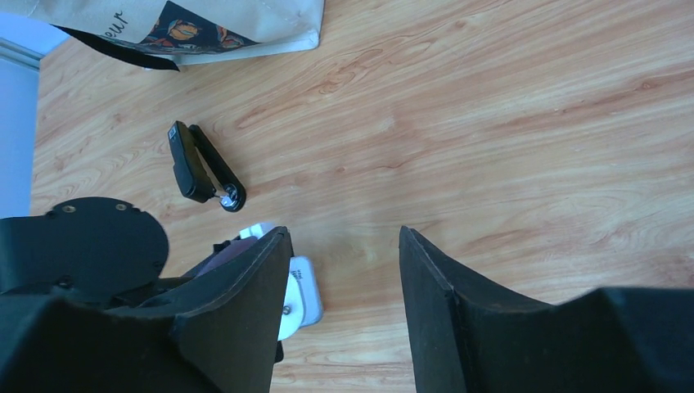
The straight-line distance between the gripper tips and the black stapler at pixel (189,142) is 35.4 centimetres.
